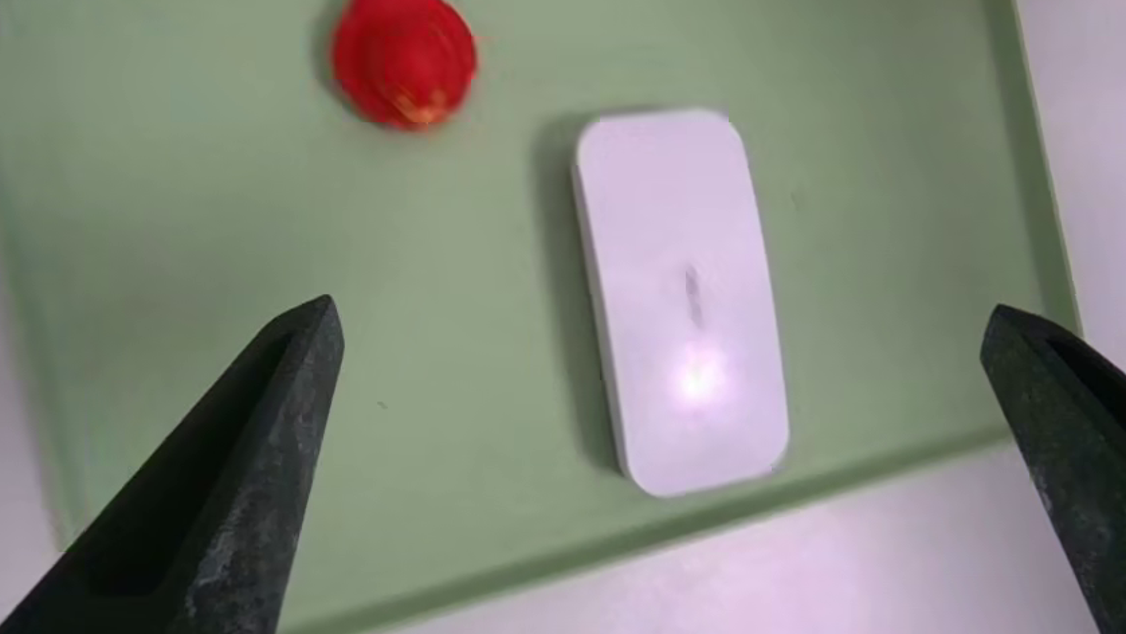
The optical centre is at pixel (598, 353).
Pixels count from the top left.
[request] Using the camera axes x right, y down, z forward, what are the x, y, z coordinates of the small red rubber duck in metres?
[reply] (-0.058, -0.094, 0.260)
